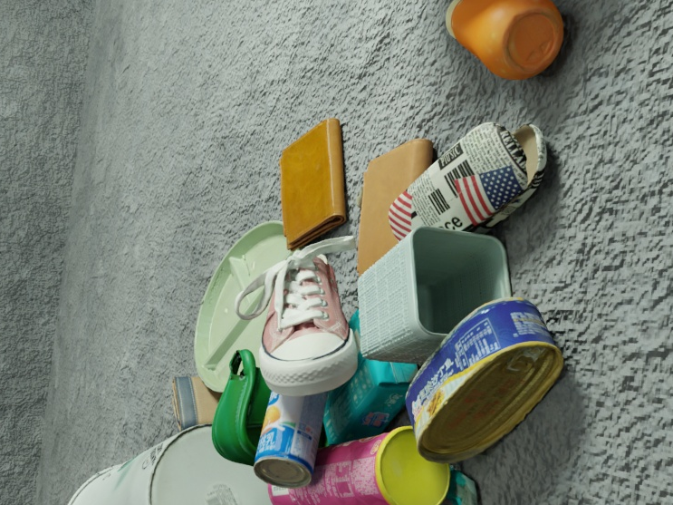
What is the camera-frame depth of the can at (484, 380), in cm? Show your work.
Edge pixels: (543, 319), (417, 446)
Real size parallel to the image plane ≈ 13.5 cm
Size in pixels = √((543 - 417)² + (446 - 319)²) = 179 px
Focal length ≈ 830 px
Distance from the camera = focal length · real size / size in pixels = 830 · 13.5 / 179 = 62.6 cm
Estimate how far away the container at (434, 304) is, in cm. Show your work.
Edge pixels: (360, 352), (502, 244)
Real size parallel to the image plane ≈ 14.9 cm
Size in pixels = √((502 - 360)² + (352 - 244)²) = 178 px
Distance from the camera = focal length · real size / size in pixels = 830 · 14.9 / 178 = 69.5 cm
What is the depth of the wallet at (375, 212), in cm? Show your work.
Edge pixels: (417, 138), (358, 274)
Real size parallel to the image plane ≈ 14.5 cm
Size in pixels = √((417 - 358)² + (274 - 138)²) = 148 px
Distance from the camera = focal length · real size / size in pixels = 830 · 14.5 / 148 = 81.3 cm
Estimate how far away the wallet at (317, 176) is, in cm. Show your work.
Edge pixels: (336, 118), (290, 249)
Real size parallel to the image plane ≈ 16.4 cm
Size in pixels = √((336 - 290)² + (249 - 118)²) = 139 px
Distance from the camera = focal length · real size / size in pixels = 830 · 16.4 / 139 = 97.9 cm
